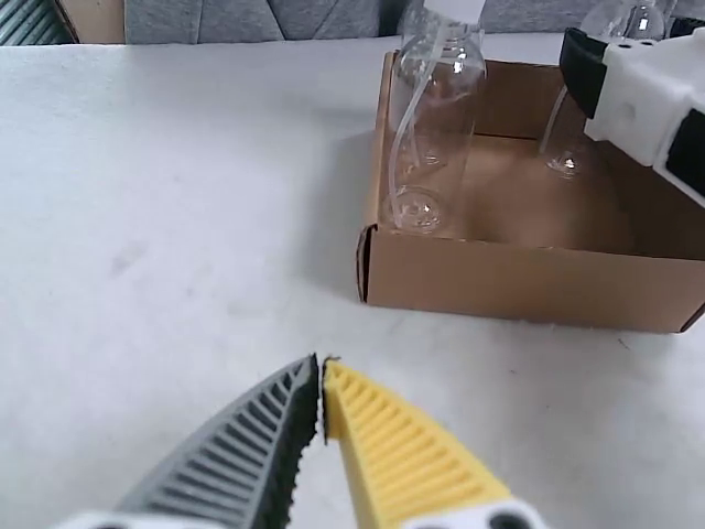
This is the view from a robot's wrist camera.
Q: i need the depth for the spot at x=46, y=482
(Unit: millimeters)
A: 224 mm
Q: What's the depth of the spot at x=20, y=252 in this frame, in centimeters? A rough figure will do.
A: 32 cm
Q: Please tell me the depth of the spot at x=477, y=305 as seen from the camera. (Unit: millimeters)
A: 282 mm
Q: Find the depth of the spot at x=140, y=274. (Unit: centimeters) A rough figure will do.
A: 31 cm
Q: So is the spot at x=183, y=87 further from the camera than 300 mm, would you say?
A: yes
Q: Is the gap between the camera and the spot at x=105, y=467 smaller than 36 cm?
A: yes
